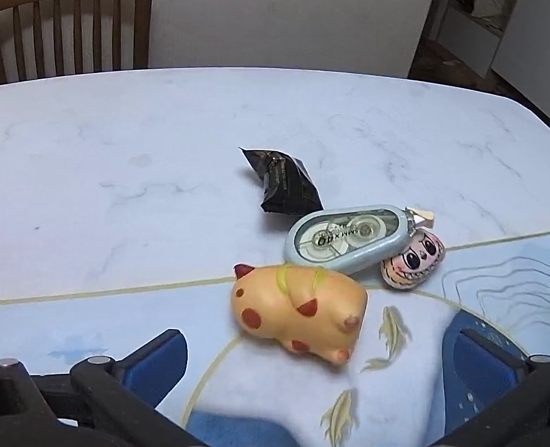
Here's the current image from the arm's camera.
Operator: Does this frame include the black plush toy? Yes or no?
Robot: No.
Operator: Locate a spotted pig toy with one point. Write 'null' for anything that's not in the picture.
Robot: (298, 308)
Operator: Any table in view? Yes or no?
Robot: Yes.
